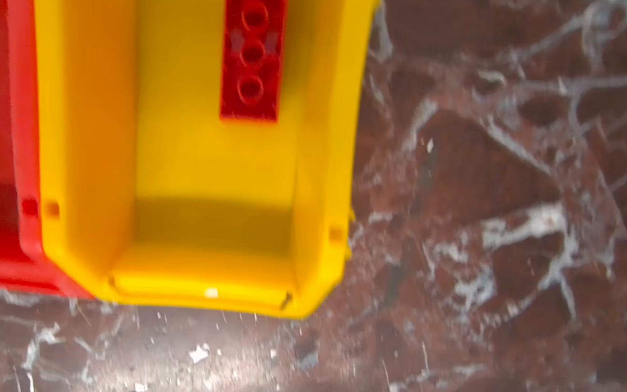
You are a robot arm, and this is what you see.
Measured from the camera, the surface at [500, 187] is 230 mm away.
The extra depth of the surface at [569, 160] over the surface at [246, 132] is 43 mm.
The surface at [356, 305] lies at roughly 221 mm from the camera.
